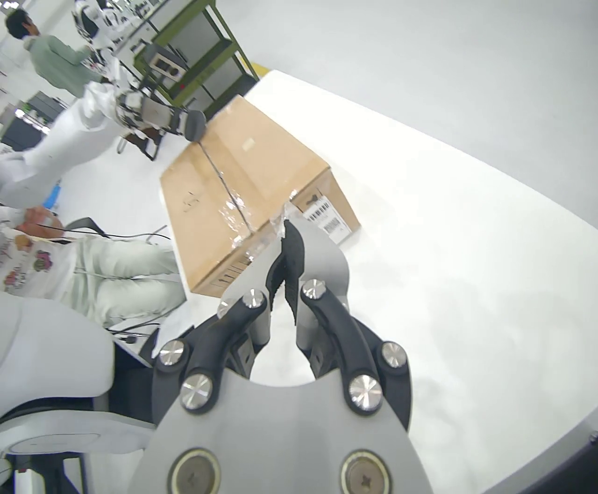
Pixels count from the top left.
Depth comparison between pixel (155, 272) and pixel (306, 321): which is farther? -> Probably pixel (155, 272).
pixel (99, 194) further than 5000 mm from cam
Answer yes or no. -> No.
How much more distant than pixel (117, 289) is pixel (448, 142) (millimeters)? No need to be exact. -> Depth difference is 142 mm.
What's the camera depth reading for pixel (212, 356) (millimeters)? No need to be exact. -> About 65 mm.
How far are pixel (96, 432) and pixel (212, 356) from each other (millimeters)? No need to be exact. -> The distance is about 646 mm.
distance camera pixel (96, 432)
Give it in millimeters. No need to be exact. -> About 417 mm from the camera.
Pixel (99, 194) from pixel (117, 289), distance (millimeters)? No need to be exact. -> It comes to 2664 mm.
